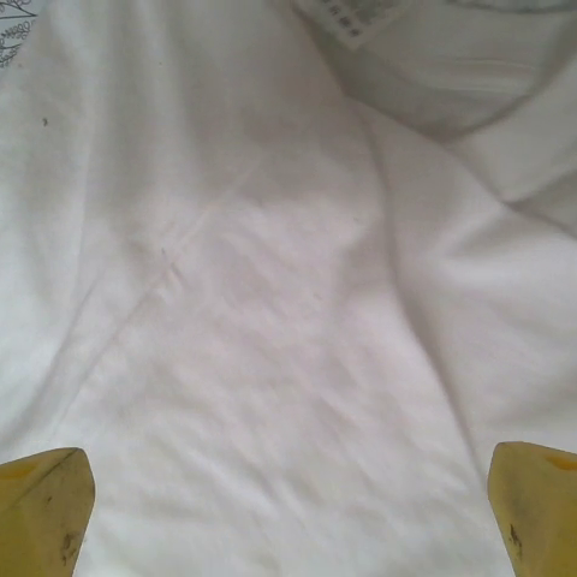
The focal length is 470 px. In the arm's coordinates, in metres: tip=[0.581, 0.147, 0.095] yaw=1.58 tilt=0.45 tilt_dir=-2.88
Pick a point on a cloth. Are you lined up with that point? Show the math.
Cloth: pixel (226, 273)
Going straight down, the gripper lands at: (313, 386)
Offset right in the picture ≈ -0.031 m
Offset up in the picture ≈ 0.040 m
Picture right, in the arm's axes = (cos(yaw), sin(yaw)) = (cos(1.58), sin(1.58)) = (-0.009, 1.000)
Picture up, in the arm's axes = (-sin(yaw), cos(yaw)) = (-1.000, -0.009)
Move = offset right × picture right + offset up × picture up = -0.031 × (-0.009, 1.000) + 0.040 × (-1.000, -0.009) = (-0.040, -0.031) m
Target = tip + move = (0.581, 0.147) + (-0.040, -0.031) = (0.541, 0.116) m
Length of the move = √((-0.040)² + (-0.031)²) = 0.051 m
Lined up (within 0.02 m)? 0.051 ≥ 0.02, so no
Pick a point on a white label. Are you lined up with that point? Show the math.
White label: pixel (355, 21)
Going straight down, the gripper lands at: (313, 386)
Offset right in the picture ≈ 0.017 m
Offset up in the picture ≈ 0.126 m
Picture right, in the arm's axes = (cos(yaw), sin(yaw)) = (cos(1.58), sin(1.58)) = (-0.009, 1.000)
Picture up, in the arm's axes = (-sin(yaw), cos(yaw)) = (-1.000, -0.009)
Move = offset right × picture right + offset up × picture up = 0.017 × (-0.009, 1.000) + 0.126 × (-1.000, -0.009) = (-0.126, 0.016) m
Target = tip + move = (0.581, 0.147) + (-0.126, 0.016) = (0.455, 0.163) m
Length of the move = √((-0.126)² + 0.016²) = 0.127 m
Lined up (within 0.02 m)? 0.127 ≥ 0.02, so no
